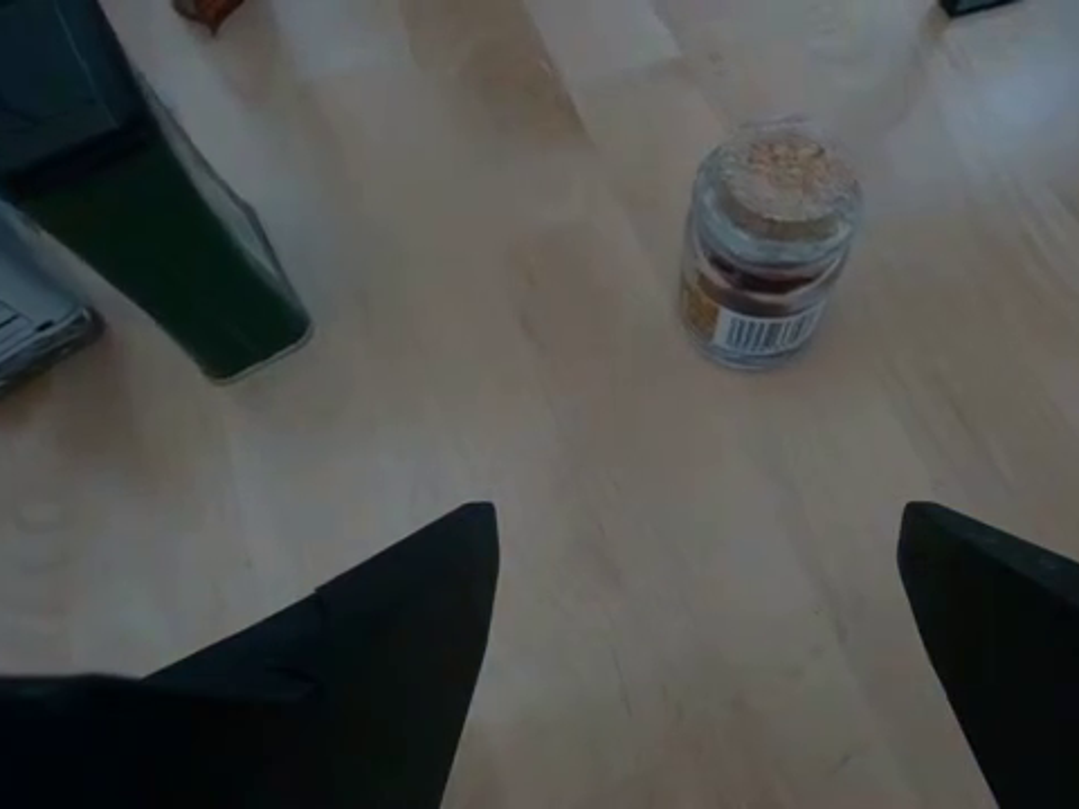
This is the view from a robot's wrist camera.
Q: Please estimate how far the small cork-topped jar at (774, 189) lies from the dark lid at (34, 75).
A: about 14.7 cm
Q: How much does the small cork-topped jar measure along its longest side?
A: about 6.4 cm
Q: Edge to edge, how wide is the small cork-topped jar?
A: about 3.7 cm
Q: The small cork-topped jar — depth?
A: about 15.8 cm
